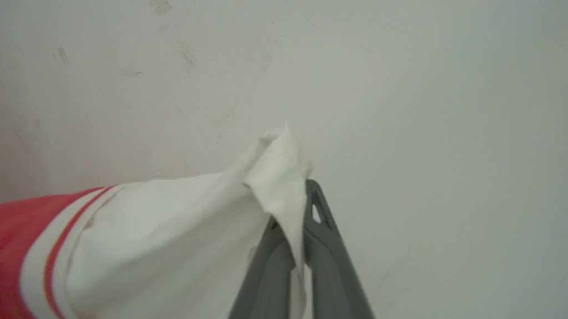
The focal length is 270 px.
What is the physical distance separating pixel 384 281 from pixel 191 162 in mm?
236

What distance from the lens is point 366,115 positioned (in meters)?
0.251

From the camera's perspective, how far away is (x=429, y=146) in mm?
257

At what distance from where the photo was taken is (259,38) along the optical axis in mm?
235

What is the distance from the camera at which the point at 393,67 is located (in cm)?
24.0

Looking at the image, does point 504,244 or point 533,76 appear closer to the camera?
point 533,76

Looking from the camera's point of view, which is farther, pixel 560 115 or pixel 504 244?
pixel 504 244

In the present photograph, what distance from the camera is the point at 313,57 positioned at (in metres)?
0.238

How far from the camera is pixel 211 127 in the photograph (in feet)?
0.830

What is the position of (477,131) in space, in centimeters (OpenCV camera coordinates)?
(18.9, -2.7, 25.2)

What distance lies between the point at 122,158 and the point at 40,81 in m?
0.094

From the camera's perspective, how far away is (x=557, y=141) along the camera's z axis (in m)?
0.248

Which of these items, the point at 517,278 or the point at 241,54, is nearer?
the point at 241,54

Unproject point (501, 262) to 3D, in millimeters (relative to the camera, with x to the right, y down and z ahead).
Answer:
(241, 115, 284)

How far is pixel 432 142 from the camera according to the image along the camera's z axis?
0.256m

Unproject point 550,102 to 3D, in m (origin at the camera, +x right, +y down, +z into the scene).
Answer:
(0.256, -0.055, 0.237)

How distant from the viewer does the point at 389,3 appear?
228mm

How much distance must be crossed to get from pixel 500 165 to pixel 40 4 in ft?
1.458

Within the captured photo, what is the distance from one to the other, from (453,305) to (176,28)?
15.79 inches

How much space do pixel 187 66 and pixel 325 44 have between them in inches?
4.75

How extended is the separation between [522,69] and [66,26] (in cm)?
40.7
